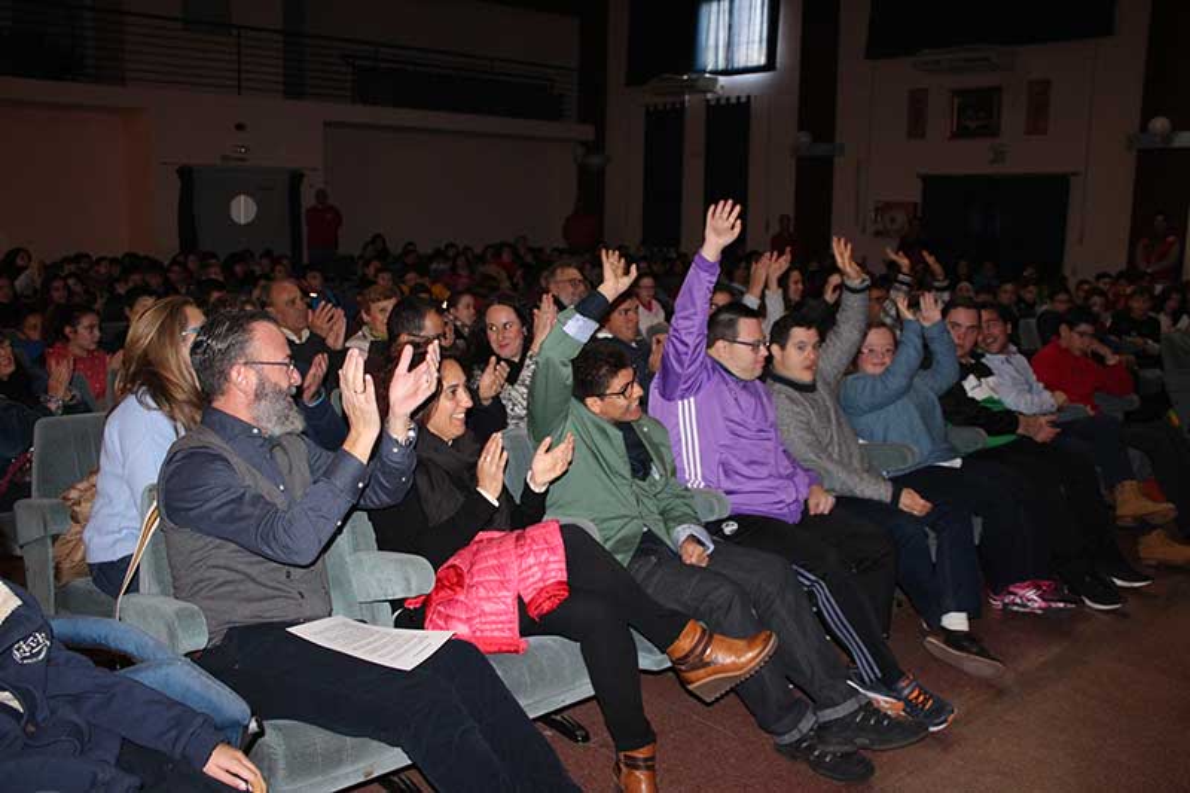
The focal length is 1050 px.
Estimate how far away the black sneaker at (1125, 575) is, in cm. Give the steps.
Edge pixels: (1103, 568), (1153, 581)
Physical size parallel to the image plane ≈ 23.9 cm
Size in the image = sqrt((1153 - 1103)^2 + (581 - 568)^2) = 52 px
Depth = focal length * physical size / size in the image = 1050 * 23.9 / 52 = 482.6 cm
